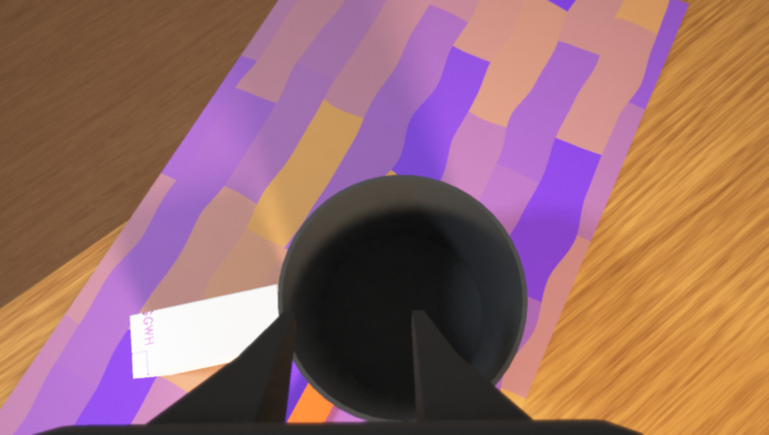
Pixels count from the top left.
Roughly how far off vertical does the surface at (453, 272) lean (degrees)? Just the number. 90
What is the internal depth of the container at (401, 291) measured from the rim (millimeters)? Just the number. 99
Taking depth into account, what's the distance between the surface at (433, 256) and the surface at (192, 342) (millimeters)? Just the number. 148
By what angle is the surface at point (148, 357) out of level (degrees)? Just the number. 0
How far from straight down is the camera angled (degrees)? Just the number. 16
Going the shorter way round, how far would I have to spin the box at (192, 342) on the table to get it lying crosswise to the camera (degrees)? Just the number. 12
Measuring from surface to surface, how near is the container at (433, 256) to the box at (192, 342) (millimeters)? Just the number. 13
